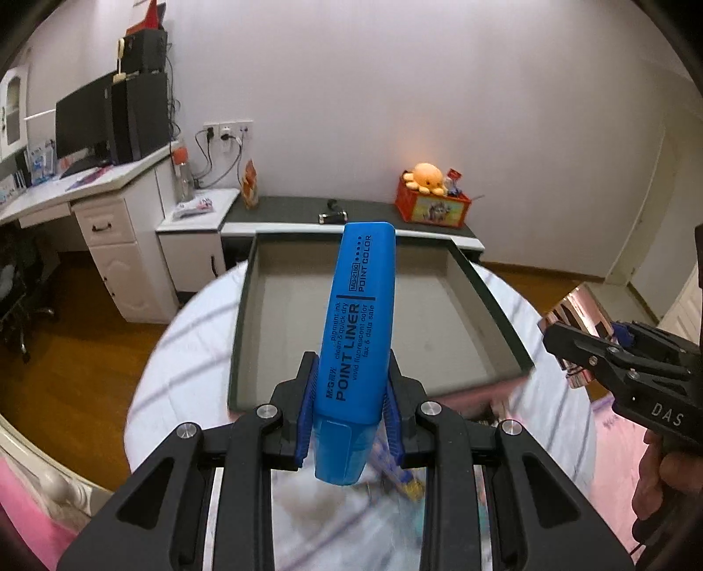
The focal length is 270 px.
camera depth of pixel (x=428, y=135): 1.149 meters.
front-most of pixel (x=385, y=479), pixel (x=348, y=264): Pixel (x=348, y=264).
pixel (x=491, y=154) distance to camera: 1.216 meters.
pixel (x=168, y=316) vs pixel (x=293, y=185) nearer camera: Pixel (x=168, y=316).
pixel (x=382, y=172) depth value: 1.269 meters.
